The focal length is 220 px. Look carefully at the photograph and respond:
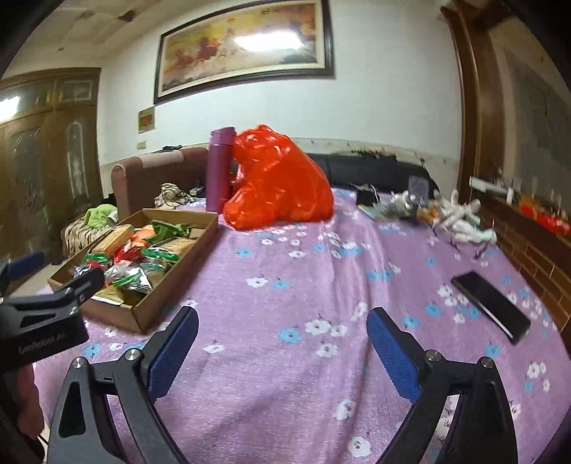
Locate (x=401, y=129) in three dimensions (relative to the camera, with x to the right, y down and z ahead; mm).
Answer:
(981, -962, 1422)

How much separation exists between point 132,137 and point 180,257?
9.266 feet

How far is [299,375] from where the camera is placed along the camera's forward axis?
16.4 centimetres

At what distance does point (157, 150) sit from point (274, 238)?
2.403 m

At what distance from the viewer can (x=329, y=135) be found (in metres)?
1.613

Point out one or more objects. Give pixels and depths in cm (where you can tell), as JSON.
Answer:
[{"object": "flat black rectangular phone", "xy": [491, 307]}, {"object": "tray", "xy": [171, 286], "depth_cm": 24.7}]

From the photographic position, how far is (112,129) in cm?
202.7

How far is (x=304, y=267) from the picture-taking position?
1.065 feet

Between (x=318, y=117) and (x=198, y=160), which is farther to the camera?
(x=198, y=160)

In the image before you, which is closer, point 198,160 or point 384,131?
point 384,131

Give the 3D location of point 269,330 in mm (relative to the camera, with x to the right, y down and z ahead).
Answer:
(-13, 86, 214)

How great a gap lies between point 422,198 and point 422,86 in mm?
1628

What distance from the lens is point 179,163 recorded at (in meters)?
1.513

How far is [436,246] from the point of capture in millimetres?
377

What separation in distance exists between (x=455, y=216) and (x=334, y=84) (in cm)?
159.1

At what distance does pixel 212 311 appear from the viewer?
0.235m

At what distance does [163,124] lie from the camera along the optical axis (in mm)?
1877

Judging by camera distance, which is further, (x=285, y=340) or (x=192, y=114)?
(x=192, y=114)
